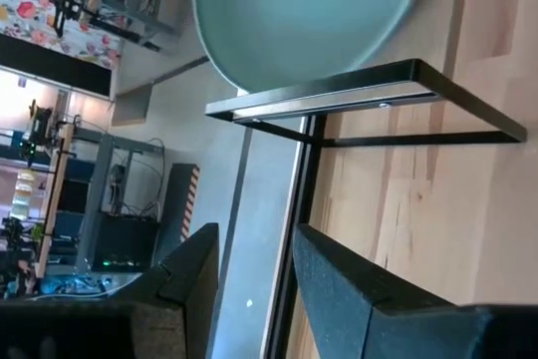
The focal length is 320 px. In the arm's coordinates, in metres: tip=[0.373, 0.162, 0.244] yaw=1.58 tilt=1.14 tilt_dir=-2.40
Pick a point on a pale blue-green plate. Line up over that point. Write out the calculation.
Pale blue-green plate: pixel (281, 43)
Spot straight below the gripper: (519, 279)
Offset right in the image: about -0.069 m
Offset up in the image: about 0.200 m
Image right, in the arm's axes = (cos(yaw), sin(yaw)) = (cos(1.58), sin(1.58)) = (-0.009, 1.000)
Image up, in the arm's axes = (-sin(yaw), cos(yaw)) = (-1.000, -0.009)
Move = offset right * image right + offset up * image up = -0.069 * (-0.009, 1.000) + 0.200 * (-1.000, -0.009) = (-0.199, -0.071) m
Target = tip + move = (0.373, 0.162) + (-0.199, -0.071) = (0.174, 0.091) m
Distance to move = sqrt((-0.199)^2 + (-0.071)^2) = 0.211 m
Lined up to begin with (within 0.02 m)? 0.211 >= 0.02, so no
